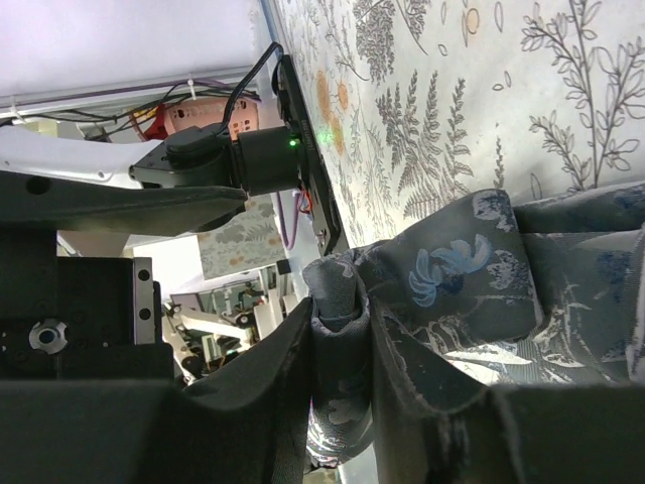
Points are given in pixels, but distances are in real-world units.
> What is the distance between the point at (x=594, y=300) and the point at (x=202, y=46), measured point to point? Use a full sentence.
Between the point at (x=594, y=300) and the point at (x=202, y=46), the distance is 71.7 centimetres.
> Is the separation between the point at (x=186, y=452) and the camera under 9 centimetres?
yes
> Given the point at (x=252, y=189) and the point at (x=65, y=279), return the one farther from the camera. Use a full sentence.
Depth comparison of the point at (x=252, y=189) and the point at (x=65, y=279): the farther is the point at (x=252, y=189).
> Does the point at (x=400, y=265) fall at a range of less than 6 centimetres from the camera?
no
